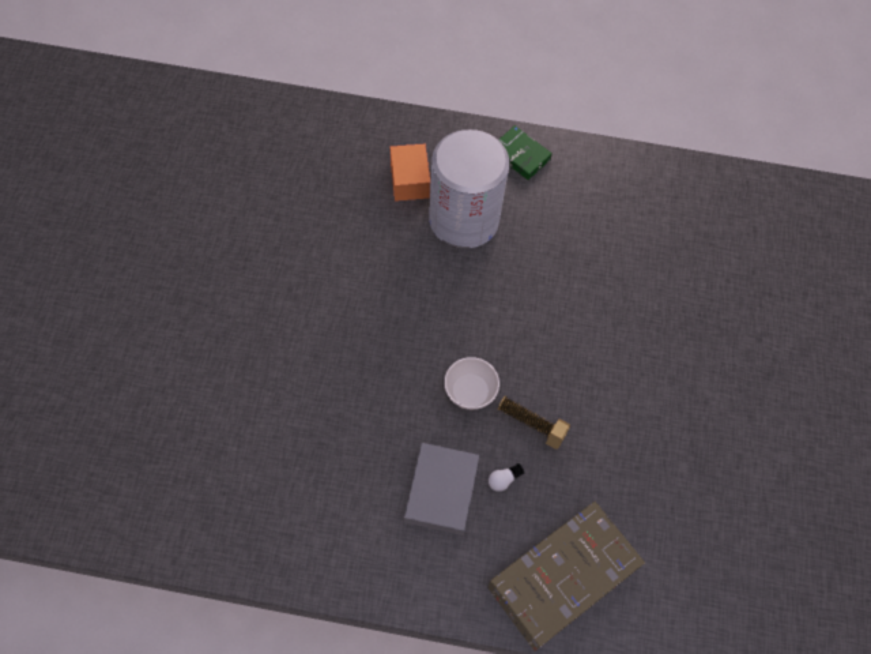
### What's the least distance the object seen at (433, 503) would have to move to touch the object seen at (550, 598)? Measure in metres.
0.049

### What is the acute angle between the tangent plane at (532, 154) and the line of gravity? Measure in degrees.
90

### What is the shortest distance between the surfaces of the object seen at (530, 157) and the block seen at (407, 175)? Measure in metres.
0.074

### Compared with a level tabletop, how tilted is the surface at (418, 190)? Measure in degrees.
89

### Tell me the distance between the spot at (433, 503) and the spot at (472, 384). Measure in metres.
0.128

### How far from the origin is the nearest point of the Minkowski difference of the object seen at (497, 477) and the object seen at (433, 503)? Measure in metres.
0.012

